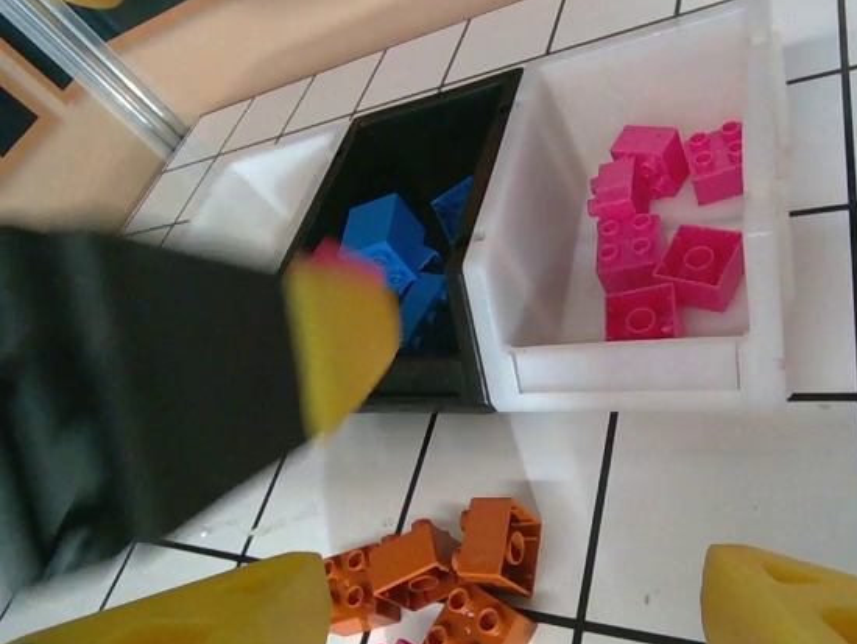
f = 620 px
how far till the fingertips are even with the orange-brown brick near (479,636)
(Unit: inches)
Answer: About 3.7 in.
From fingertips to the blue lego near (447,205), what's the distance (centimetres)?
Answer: Estimated at 32.1 cm.
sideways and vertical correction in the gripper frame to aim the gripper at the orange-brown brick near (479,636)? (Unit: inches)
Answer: Move the gripper 0.4 in left and 5.0 in down.
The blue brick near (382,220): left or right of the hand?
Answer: I'm going with left.
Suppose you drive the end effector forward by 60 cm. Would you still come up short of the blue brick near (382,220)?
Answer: No.
